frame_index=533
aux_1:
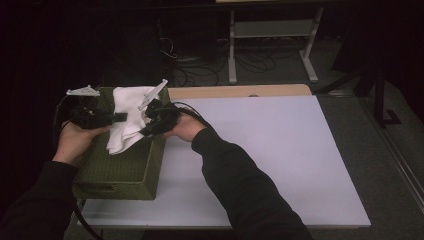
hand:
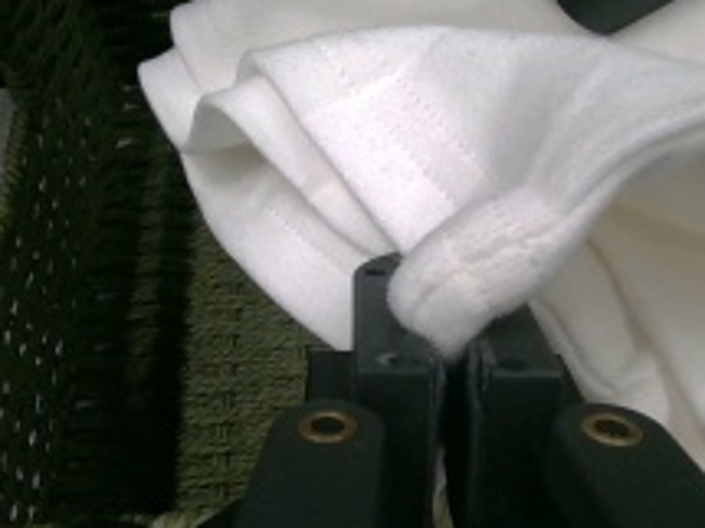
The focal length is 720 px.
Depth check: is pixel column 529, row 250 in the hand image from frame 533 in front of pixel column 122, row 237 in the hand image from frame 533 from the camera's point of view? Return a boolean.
True
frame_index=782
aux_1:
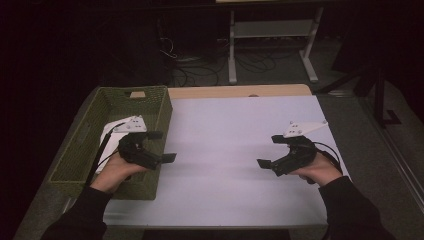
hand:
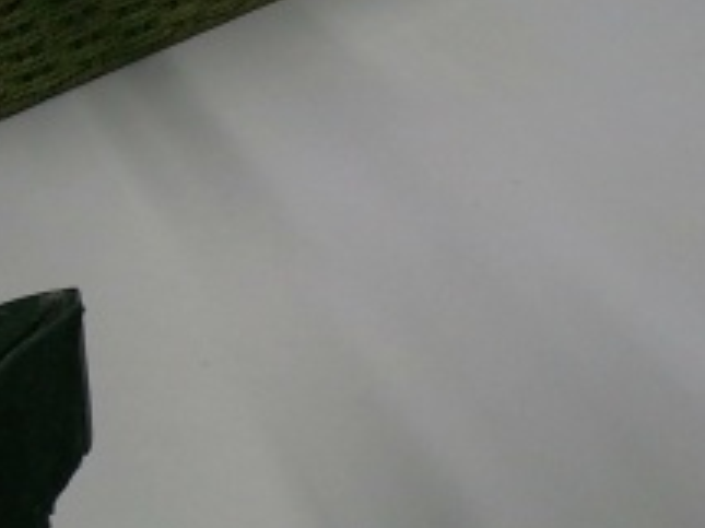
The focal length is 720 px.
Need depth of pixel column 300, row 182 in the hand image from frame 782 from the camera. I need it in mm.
Approximately 317 mm.
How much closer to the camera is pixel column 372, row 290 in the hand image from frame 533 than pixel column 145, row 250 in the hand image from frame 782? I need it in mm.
212 mm.
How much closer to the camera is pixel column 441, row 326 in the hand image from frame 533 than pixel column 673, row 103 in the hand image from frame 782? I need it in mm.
242 mm.
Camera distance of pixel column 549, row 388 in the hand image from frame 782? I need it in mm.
Approximately 240 mm.
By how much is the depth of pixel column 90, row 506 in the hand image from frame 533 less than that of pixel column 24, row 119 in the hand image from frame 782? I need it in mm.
113 mm.
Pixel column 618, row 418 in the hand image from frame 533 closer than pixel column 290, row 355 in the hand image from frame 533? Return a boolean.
True
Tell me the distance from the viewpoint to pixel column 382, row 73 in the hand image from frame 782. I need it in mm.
Approximately 359 mm.
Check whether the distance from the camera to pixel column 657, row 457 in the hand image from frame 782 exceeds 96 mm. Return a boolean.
True
